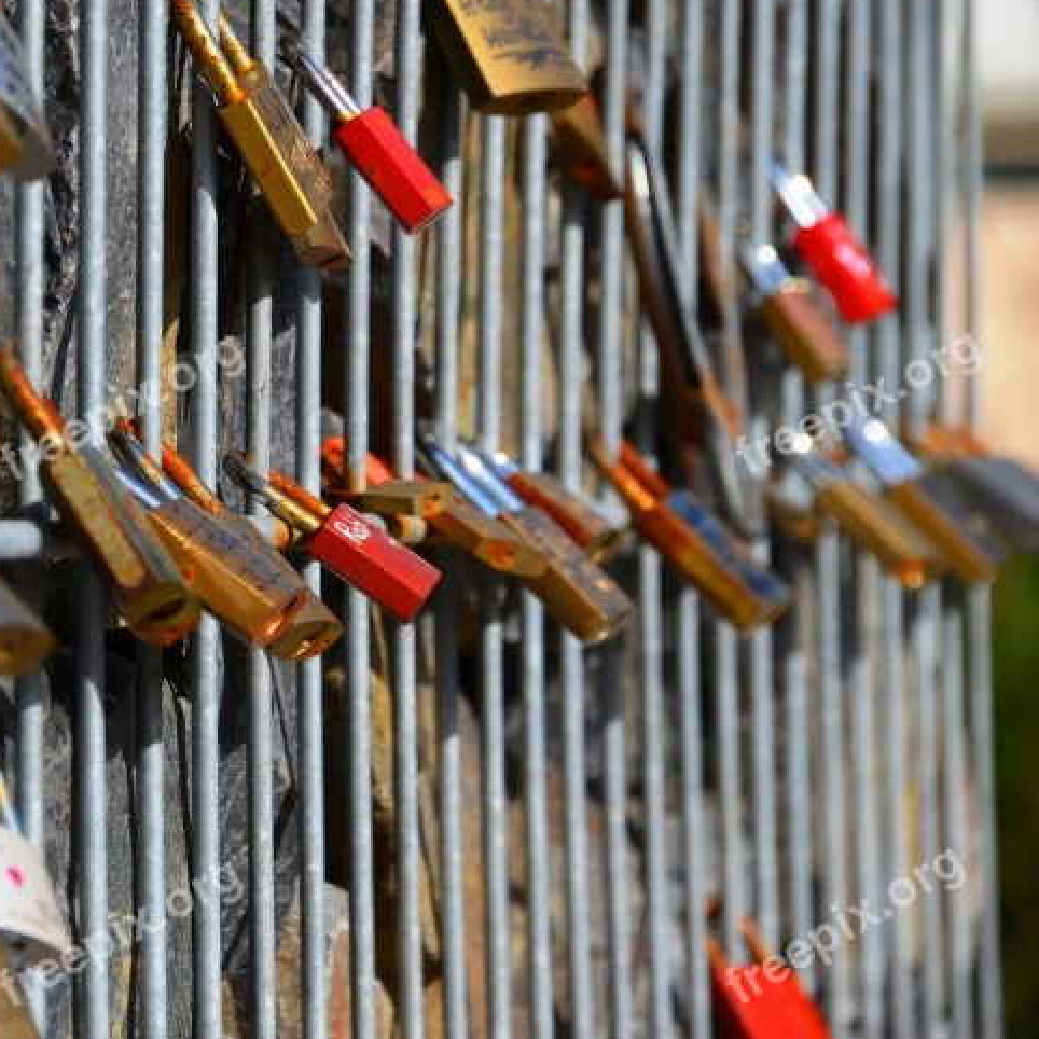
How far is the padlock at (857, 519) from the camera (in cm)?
181.5
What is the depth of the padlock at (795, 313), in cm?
179.0
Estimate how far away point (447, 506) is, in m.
1.577
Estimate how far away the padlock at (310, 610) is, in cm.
147.9
